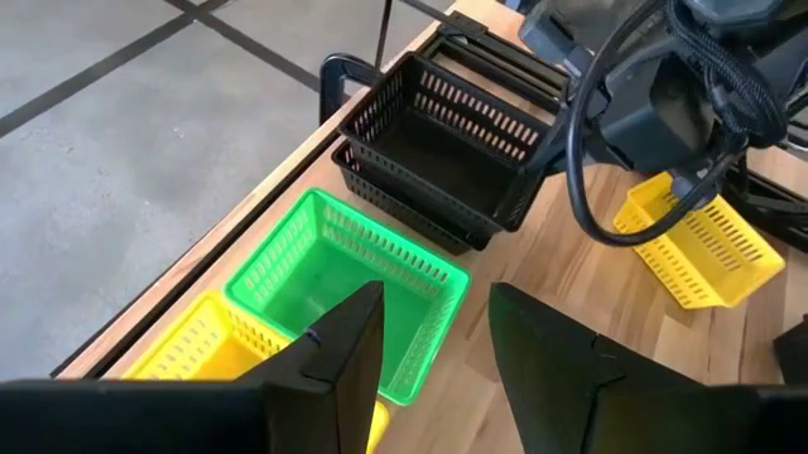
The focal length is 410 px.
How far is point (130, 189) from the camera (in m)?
1.34
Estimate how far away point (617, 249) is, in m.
0.49
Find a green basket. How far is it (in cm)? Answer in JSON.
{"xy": [330, 250], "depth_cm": 39.0}
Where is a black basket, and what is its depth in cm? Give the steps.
Pixel: (447, 235)
Opposite edges: (332, 156), (477, 250)
Size in the image = √((477 − 332)² + (250 − 156)²) = 173 px
True size ≈ 17.2 cm
Depth = focal length × true size / size in the image = 410 × 17.2 / 173 = 40.8 cm
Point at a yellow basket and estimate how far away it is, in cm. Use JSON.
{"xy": [711, 259], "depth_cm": 49.4}
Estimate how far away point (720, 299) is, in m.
0.41
